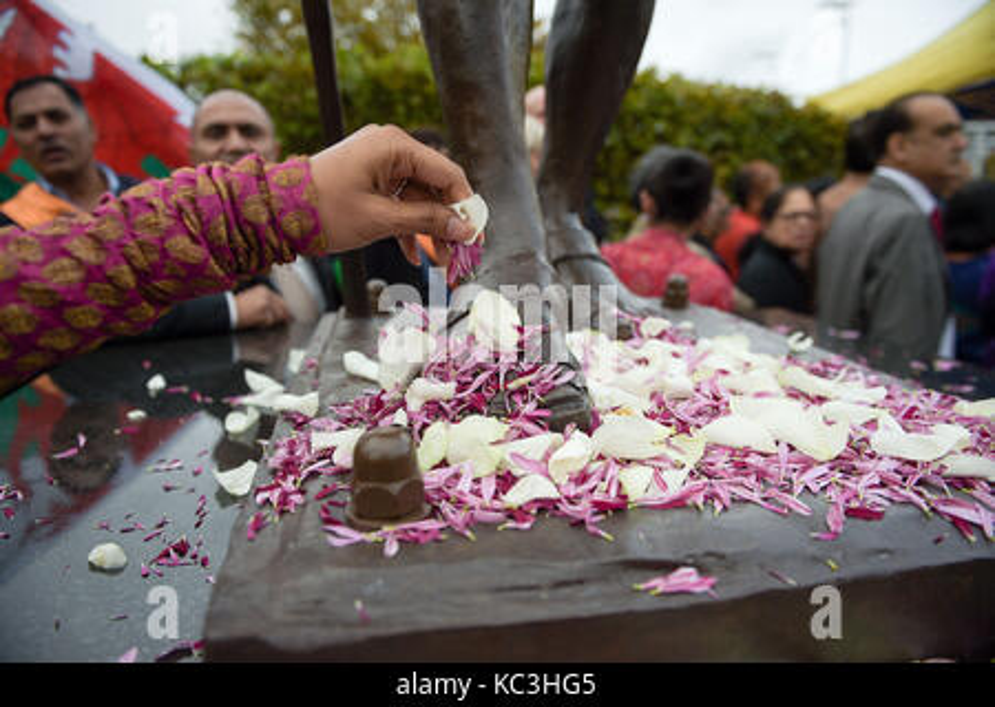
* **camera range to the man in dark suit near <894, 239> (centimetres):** 214.5
